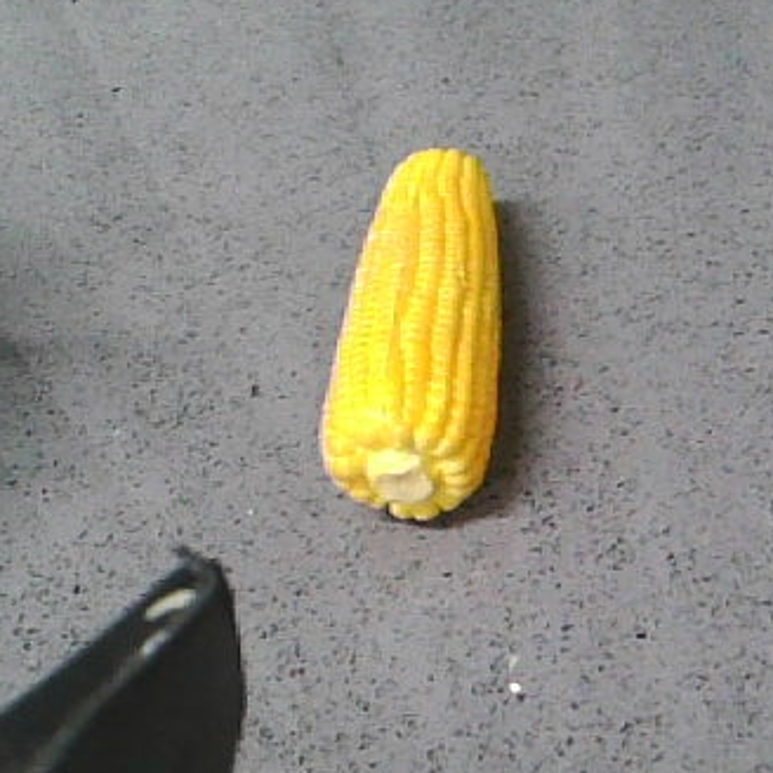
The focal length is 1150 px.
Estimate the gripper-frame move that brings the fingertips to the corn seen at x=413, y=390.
0.038m left / 0.065m down / 0.207m forward
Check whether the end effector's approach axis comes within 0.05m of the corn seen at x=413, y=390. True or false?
False
